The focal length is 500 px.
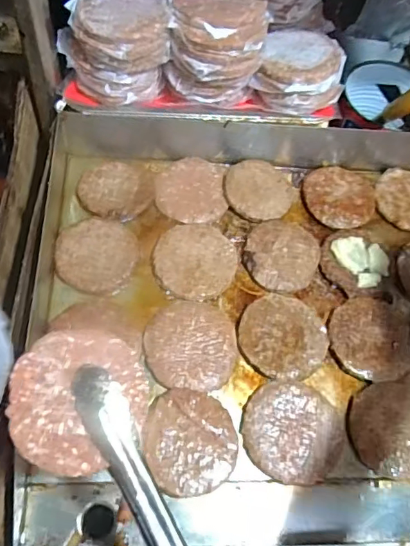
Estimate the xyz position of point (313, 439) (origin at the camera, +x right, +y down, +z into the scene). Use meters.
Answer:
(0.111, 0.169, 0.515)

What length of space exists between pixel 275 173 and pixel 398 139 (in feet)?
0.568

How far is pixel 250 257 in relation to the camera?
602 mm

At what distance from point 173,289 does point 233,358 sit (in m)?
0.104

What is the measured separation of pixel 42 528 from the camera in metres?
0.467

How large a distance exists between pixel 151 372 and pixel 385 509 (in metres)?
0.269

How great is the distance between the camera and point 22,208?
572 mm

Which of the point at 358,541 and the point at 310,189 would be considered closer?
the point at 358,541

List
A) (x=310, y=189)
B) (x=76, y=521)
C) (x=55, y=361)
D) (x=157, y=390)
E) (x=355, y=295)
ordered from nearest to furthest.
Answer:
(x=55, y=361)
(x=76, y=521)
(x=157, y=390)
(x=355, y=295)
(x=310, y=189)

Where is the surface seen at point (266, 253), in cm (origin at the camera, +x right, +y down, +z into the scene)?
(7.4, -2.4, 60.9)

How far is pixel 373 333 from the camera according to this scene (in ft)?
1.881

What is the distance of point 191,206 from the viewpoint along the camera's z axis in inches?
24.50

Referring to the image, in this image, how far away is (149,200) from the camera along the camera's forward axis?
62.3 centimetres

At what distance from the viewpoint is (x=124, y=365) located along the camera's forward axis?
1.278 ft

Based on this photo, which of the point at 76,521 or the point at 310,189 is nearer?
the point at 76,521

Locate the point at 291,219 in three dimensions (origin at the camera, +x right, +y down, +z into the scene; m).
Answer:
(0.112, -0.070, 0.650)

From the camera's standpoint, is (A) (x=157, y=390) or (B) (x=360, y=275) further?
(B) (x=360, y=275)

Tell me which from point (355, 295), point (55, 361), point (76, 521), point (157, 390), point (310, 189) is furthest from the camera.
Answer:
point (310, 189)

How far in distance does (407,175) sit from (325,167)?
11.4cm

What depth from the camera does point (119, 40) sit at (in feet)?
1.694

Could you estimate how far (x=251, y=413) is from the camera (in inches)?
20.72

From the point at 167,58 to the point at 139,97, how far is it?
0.192 ft

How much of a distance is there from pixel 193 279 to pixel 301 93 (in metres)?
0.251
